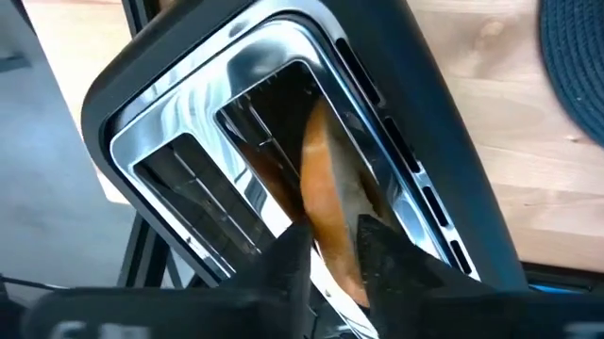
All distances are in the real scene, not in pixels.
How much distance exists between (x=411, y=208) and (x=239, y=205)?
68mm

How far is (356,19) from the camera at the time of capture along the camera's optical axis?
0.071 metres

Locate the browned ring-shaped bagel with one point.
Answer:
(326, 199)

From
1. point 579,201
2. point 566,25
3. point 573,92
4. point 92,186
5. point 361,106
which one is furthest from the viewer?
point 92,186

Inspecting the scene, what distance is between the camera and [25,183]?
4.919ft

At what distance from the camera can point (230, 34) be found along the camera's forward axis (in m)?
0.079

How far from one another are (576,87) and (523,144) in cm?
5.8

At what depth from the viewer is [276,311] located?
1.80 inches

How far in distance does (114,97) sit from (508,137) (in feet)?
0.974

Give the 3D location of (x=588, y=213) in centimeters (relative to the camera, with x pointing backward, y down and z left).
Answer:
(-30.1, 4.1, -28.3)

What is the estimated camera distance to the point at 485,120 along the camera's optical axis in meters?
0.264

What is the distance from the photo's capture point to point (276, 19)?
74 mm

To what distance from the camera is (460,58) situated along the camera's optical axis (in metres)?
0.239

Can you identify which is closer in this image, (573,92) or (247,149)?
(247,149)

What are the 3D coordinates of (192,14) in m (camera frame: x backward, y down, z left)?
(-0.080, -0.042, 0.030)

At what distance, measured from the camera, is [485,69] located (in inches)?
9.45

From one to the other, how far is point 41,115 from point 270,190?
1.568 metres

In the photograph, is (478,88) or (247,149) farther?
(478,88)
